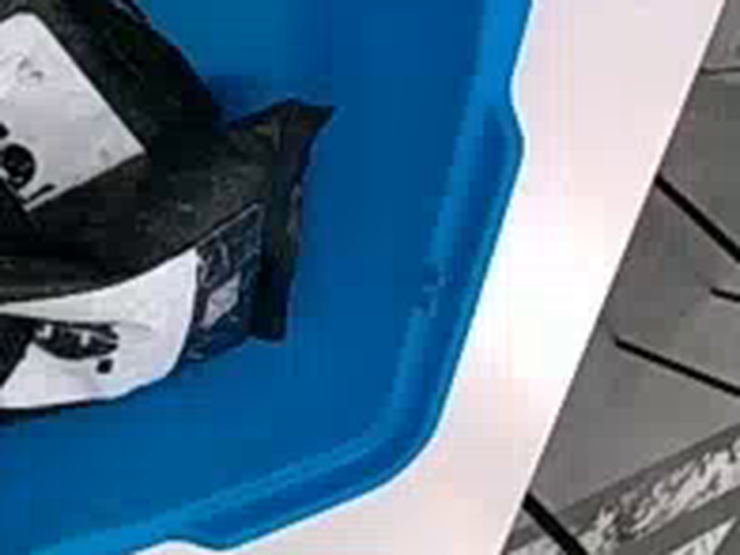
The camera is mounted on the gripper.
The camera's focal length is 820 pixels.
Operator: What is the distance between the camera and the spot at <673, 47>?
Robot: The camera sees the spot at <673, 47> at a depth of 35.3cm.
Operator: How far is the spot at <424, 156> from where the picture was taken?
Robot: The distance from the camera to the spot at <424, 156> is 21.3cm.
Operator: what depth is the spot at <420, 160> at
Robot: The distance between the lens and the spot at <420, 160> is 21.5cm.
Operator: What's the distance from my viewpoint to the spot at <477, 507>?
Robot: The spot at <477, 507> sits 49.6cm from the camera.
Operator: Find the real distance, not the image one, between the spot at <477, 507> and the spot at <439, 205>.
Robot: Going straight from the spot at <477, 507> to the spot at <439, 205> covers 32.5cm.
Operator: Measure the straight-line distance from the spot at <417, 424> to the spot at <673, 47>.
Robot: The direct distance between the spot at <417, 424> and the spot at <673, 47> works out to 20.5cm.
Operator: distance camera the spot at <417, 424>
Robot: In camera coordinates, the spot at <417, 424> has a depth of 25.5cm.
